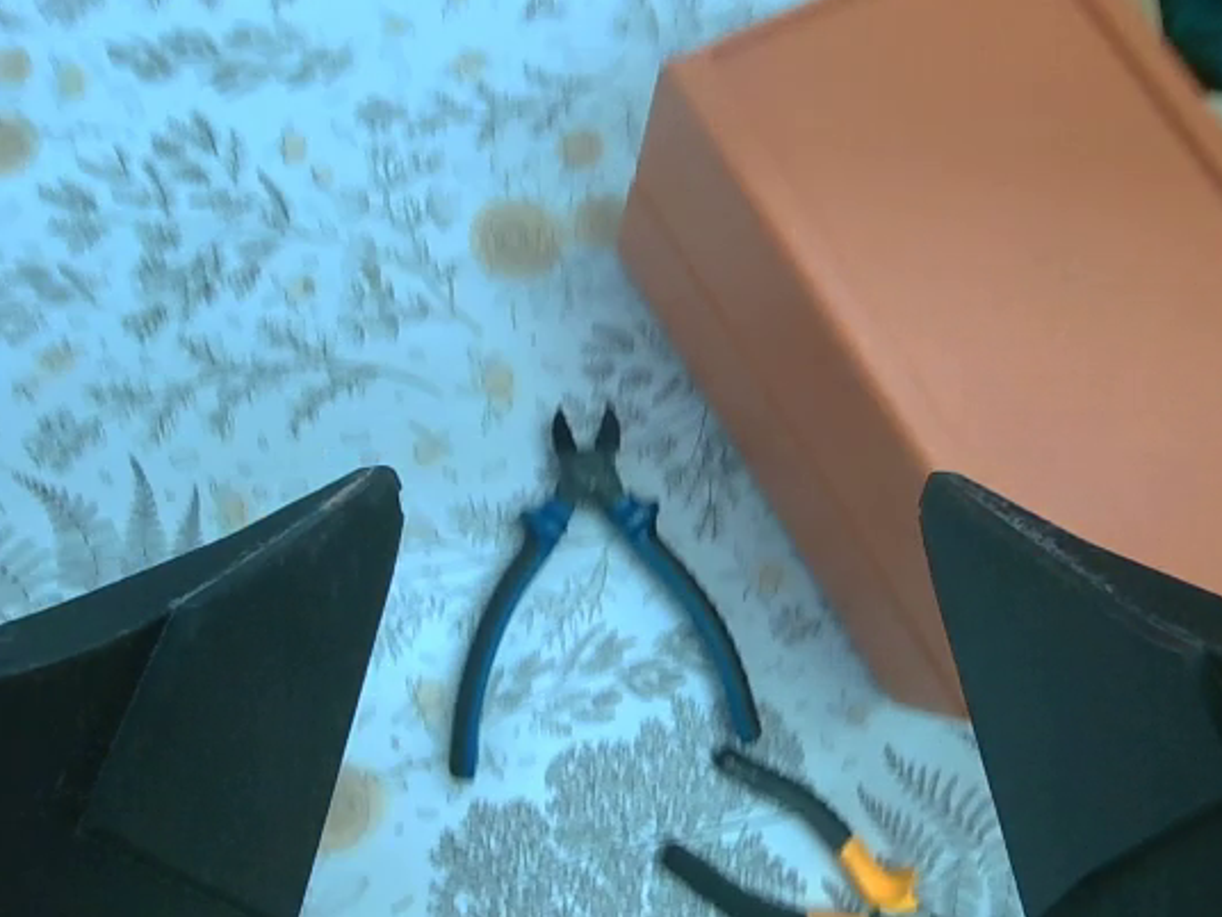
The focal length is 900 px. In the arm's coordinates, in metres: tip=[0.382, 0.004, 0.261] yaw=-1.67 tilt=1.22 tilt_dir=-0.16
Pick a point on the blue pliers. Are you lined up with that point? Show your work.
Blue pliers: at (587, 473)
Spot straight below the gripper: (567, 611)
Gap right in the image ≈ 0.005 m
Gap up in the image ≈ 0.054 m
Image right, in the arm's axes = (cos(yaw), sin(yaw)) = (cos(-1.67), sin(-1.67)) = (-0.099, -0.995)
Image up, in the arm's axes = (-sin(yaw), cos(yaw)) = (0.995, -0.099)
Move = gap right × image right + gap up × image up = 0.005 × (-0.099, -0.995) + 0.054 × (0.995, -0.099) = (0.053, -0.010) m
Target = tip + move = (0.382, 0.004) + (0.053, -0.010) = (0.435, -0.006) m
Distance to move = √(0.053² + (-0.010)²) = 0.054 m
Lined up (within 0.02 m)? 0.054 ≥ 0.02, so no
